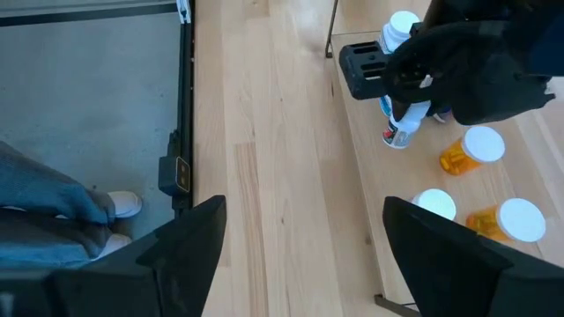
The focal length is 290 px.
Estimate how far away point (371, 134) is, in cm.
41.1
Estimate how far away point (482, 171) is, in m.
0.388
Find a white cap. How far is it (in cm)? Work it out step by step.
Location: (522, 221)
Edge pixels: (498, 220), (545, 220)
Span in pixels = 545 - 498 = 47 px
Actual span ≈ 4.6 cm
Depth = focal length * actual span / span in pixels = 290 * 4.6 / 47 = 28.4 cm
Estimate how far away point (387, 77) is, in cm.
24.1
